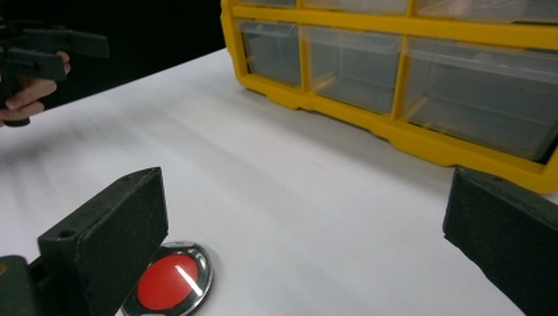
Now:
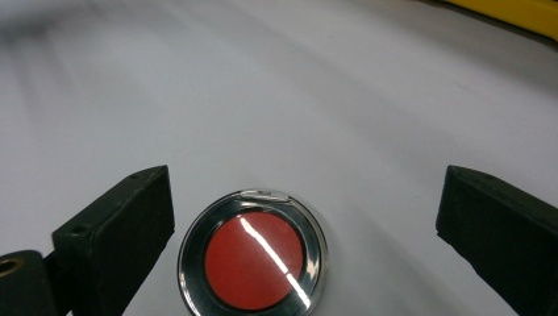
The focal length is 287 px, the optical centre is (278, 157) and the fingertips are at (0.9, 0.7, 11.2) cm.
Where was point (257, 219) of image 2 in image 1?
[173, 259]
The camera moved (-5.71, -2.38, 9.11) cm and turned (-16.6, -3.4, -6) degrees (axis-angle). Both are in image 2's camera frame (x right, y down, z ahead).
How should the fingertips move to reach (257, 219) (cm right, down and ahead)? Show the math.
Match in image 1: (173, 259)
Lens distortion: small
With the camera's turn undone = (173, 259) rotated by (16.6, 3.4, 6) degrees = (192, 161)
Parallax in x = 192 - 257 = -65 px
Pixels from centre = 192 - 278 = -86 px
Depth = (focal length * move right - pixels from centre * move ahead) / parallax = (287 * (-5.71) - (-86) * 9.11) / (-65) = (-1638.77 - (-783.46)) / (-65) = -855.31 / (-65) = 13.2 cm
Right of the camera = (x - centre x) * depth / focal length = (257 - 278) * 13.2 / 287 = -1.0 cm
Down from the camera = (y - centre y) * depth / focal length = (219 - 157) * 13.2 / 287 = 2.9 cm
From the fingertips = (right, down, depth) - fingertips = (-1.0, 2.9, 13.2) - (0.9, 0.7, 11.2) = (-1.9, 2.2, 2.0) cm
If I closed now, would that point be between the fingertips? no
